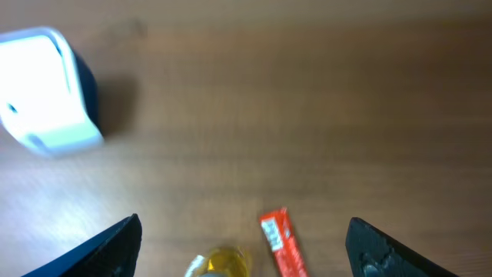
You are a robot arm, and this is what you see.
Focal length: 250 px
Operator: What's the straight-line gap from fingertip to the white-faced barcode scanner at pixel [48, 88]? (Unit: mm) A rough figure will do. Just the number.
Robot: 294
